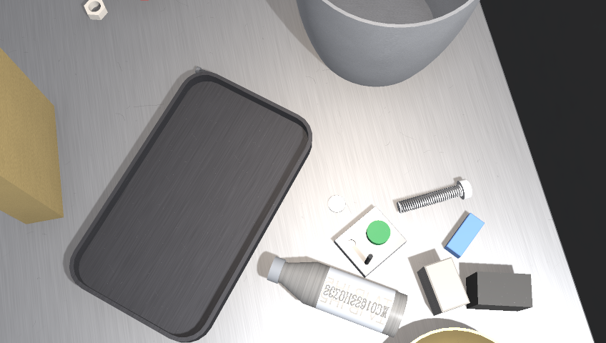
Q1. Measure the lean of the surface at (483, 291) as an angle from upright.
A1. 90°

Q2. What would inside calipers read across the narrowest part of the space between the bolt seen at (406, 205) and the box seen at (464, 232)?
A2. 19 mm

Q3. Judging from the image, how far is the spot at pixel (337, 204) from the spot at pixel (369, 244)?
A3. 68 mm

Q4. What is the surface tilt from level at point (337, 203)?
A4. 0°

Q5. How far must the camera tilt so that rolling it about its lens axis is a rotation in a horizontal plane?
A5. 17°

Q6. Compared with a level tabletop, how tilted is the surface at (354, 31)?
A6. 89°

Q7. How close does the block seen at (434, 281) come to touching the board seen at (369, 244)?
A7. 36 mm

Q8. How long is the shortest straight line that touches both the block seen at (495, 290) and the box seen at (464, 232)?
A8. 25 mm

